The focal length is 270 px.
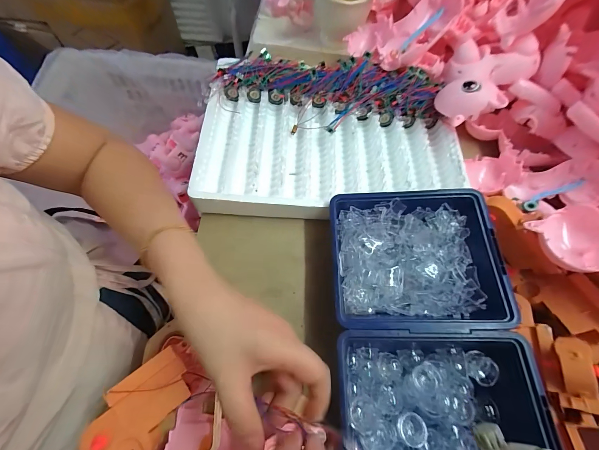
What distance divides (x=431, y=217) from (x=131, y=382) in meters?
0.33

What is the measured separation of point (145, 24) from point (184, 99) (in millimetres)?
396

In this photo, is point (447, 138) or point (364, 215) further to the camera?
point (447, 138)

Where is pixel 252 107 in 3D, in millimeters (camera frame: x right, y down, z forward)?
(-73, -181, 413)

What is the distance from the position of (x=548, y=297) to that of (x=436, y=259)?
4.83 inches

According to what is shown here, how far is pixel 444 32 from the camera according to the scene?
1.214 ft

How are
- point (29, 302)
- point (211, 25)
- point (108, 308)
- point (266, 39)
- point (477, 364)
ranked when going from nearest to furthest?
point (29, 302)
point (477, 364)
point (108, 308)
point (266, 39)
point (211, 25)

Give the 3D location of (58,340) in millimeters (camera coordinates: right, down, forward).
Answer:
(-201, 96, 224)

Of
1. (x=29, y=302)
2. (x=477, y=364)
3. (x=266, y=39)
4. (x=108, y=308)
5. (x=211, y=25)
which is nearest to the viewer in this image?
(x=29, y=302)

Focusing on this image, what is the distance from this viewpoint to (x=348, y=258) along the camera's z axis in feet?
0.97

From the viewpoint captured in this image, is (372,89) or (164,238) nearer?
(164,238)

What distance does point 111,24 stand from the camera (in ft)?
3.49

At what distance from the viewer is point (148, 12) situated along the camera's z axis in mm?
1051

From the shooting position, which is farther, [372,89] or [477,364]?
[372,89]

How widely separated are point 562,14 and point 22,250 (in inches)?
26.87

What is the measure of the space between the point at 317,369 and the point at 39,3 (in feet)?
5.20

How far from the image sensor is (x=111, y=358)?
277mm

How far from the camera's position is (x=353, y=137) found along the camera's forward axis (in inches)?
14.90

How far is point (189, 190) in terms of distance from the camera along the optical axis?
307mm

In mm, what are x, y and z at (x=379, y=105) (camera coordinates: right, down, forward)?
(114, -171, 385)

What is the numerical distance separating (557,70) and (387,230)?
0.30m

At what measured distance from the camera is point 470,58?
364 millimetres

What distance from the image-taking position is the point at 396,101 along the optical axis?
1.230 feet
